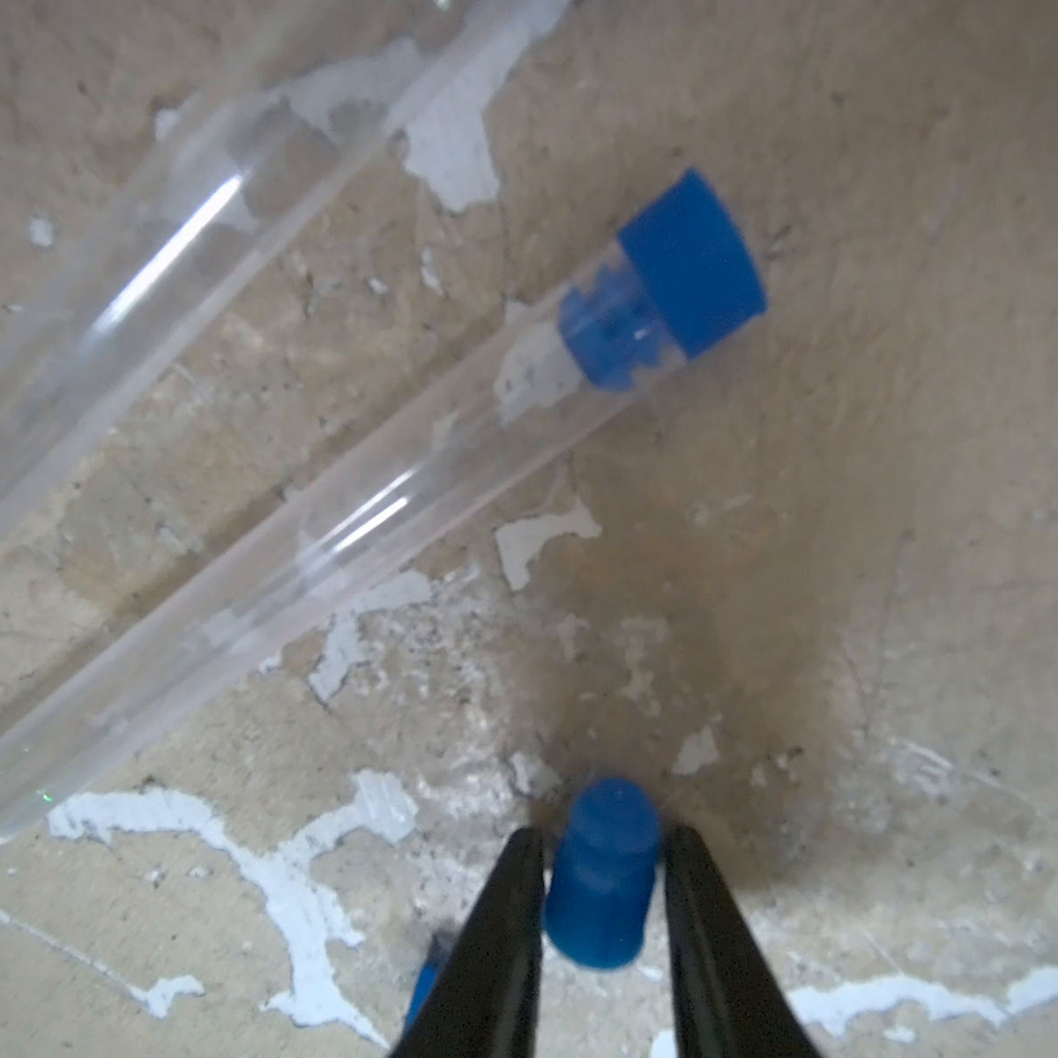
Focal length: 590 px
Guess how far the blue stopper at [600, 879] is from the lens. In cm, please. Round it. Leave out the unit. 9
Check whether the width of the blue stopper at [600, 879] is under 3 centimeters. yep
